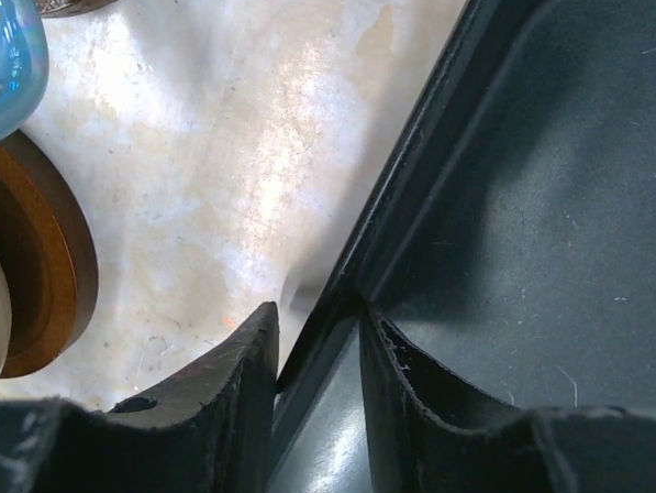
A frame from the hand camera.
1. Find the distance between the coasters at (53, 265) and the black tray at (613, 199). Answer in inches.
6.6 inches
2. Distance, point (363, 23) to point (495, 143)? Answer in inches.
1.8 inches
3. How much more depth does the coasters at (53, 265) have than the black tray at (613, 199)? Answer in inches.
1.6 inches
4. What distance is there between point (419, 222) and point (627, 185)? Answer in inches.
2.0 inches
5. Is point (582, 66) less than 3 inches from the camera? Reply YES or NO.
NO
6. From where this photo was taken, how far away is point (540, 326)? Answer in inches.
5.2 inches
